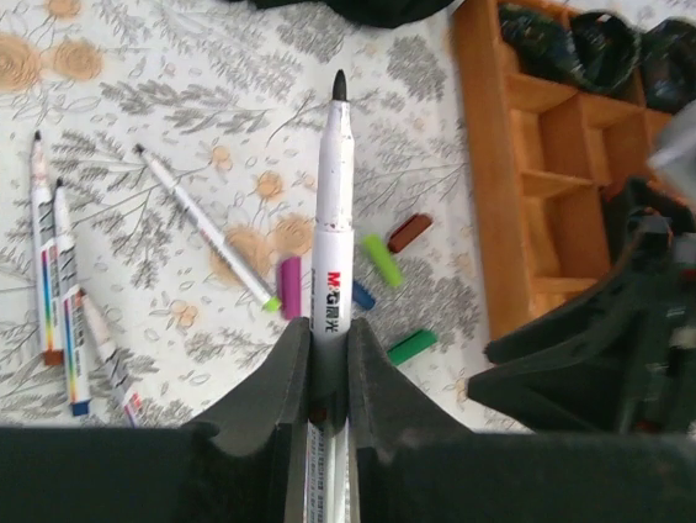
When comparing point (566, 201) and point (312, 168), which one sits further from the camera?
point (566, 201)

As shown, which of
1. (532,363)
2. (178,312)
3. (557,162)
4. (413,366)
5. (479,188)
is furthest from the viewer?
(557,162)

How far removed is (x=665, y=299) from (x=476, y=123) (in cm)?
27.2

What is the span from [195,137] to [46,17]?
11.6cm

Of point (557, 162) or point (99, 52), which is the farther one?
point (557, 162)

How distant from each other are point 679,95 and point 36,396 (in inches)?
22.81

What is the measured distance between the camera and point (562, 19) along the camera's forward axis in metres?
0.475

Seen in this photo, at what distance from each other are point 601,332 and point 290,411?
0.614 ft

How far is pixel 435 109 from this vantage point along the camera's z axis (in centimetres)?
44.7

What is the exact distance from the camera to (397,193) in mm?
410

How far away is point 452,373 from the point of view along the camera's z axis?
1.295ft

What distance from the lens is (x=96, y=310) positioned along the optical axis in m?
0.300

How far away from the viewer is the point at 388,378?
9.7 cm

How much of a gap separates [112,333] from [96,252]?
0.160 feet

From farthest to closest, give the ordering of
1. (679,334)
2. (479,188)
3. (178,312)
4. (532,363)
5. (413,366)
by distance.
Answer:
(479,188) → (413,366) → (178,312) → (532,363) → (679,334)

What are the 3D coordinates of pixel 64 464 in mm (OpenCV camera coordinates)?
(-17, 12, 32)

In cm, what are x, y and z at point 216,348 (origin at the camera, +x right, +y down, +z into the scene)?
(-8.1, 5.3, 32.5)

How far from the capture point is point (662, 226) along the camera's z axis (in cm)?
24.9

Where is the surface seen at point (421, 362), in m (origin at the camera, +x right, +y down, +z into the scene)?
(0.053, 0.072, 0.385)

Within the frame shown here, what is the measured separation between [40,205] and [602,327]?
0.971ft

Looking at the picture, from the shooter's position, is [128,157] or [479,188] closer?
[128,157]

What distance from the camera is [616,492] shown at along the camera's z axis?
0.104 feet

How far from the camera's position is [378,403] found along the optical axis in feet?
0.279
